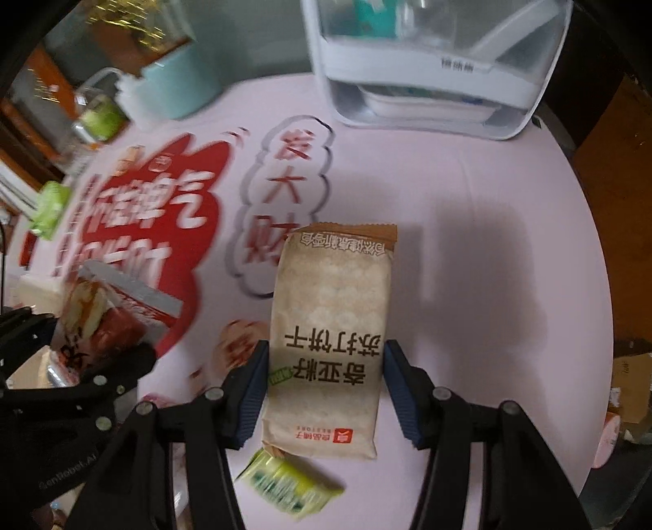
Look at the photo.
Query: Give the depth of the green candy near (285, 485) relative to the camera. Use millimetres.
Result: 128 mm, roughly.
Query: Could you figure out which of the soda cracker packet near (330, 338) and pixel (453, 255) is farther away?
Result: Pixel (453, 255) is the more distant one.
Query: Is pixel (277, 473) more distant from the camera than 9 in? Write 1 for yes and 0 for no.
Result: 0
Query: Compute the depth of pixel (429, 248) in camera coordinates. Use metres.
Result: Roughly 0.189 m from the viewpoint.
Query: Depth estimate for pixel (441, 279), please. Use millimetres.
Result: 180 mm, roughly.
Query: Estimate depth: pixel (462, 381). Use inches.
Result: Around 6.1 in.
